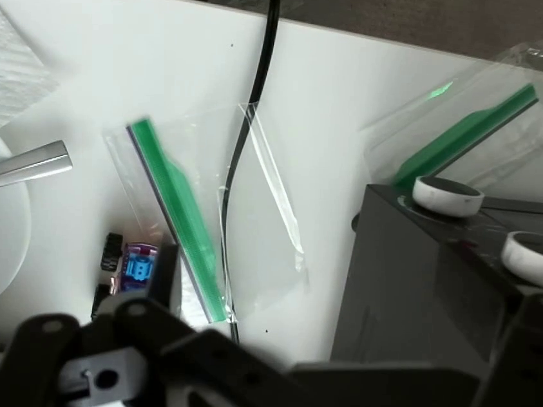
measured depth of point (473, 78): 38.8 centimeters.
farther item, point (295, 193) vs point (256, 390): Point (295, 193).
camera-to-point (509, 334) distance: 10.3 centimeters.
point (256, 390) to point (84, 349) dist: 4.6 centimeters.
